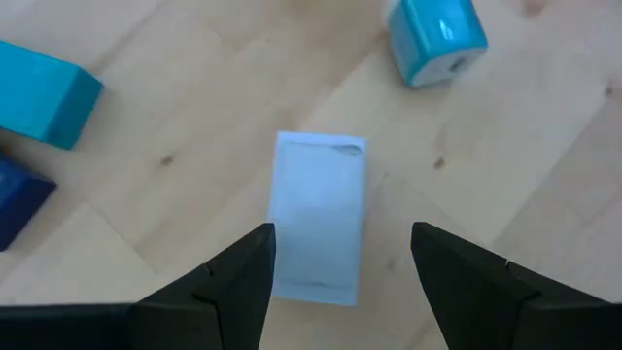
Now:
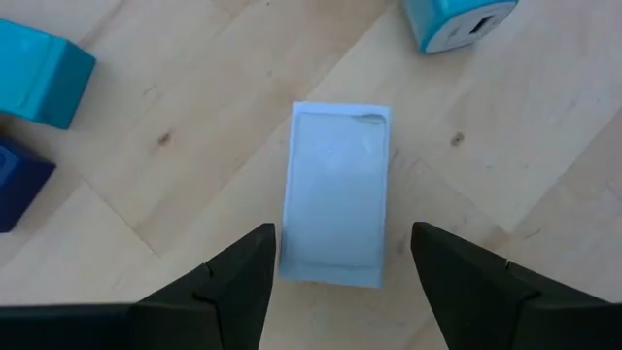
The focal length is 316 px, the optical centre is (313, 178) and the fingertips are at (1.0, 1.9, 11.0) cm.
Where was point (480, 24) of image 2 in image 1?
[457, 64]
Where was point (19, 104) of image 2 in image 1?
[27, 125]
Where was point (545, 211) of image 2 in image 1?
[519, 228]
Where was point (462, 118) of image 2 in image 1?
[443, 144]
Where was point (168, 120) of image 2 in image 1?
[170, 142]
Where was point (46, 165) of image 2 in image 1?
[48, 184]
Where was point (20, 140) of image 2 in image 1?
[23, 161]
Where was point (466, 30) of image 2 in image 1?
[445, 69]
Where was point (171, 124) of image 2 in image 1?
[173, 147]
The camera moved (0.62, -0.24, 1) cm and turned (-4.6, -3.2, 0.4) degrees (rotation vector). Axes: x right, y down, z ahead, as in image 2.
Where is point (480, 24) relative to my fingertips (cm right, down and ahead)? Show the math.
In image 1: (457, 64)
Lens distortion: small
Without the rotation = (457, 64) rotated by (4.6, 3.2, -0.4) degrees = (483, 30)
Parallax in y = 30 − 24 = 6 px, too small to triangulate
Depth ≈ 11.8 cm
Right of the camera = (x − centre x) × depth ÷ focal length = (480 − 313) × 11.8 ÷ 316 = 6.2 cm
Down from the camera = (y − centre y) × depth ÷ focal length = (24 − 178) × 11.8 ÷ 316 = -5.8 cm
From the fingertips = (right, down, depth) − fingertips = (6.2, -5.8, 11.8) − (1.0, 1.9, 11.0) = (5.2, -7.7, 0.8) cm
If I closed now, would that point be between the fingertips? no
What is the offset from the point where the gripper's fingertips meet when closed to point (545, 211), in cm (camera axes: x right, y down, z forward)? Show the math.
In image 1: (519, 228)
Lens distortion: small
Without the rotation = (519, 228) rotated by (4.6, 3.2, -0.4) degrees = (543, 202)
Parallax in y = 202 − 211 = -9 px, too small to triangulate
Depth ≈ 13.0 cm
Right of the camera ≈ 9.7 cm
Down from the camera ≈ 1.4 cm
From the fingertips = (right, down, depth) − fingertips = (9.7, 1.4, 13.0) − (1.0, 1.9, 11.0) = (8.7, -0.5, 2.0) cm
If I closed now, would that point be between the fingertips? no
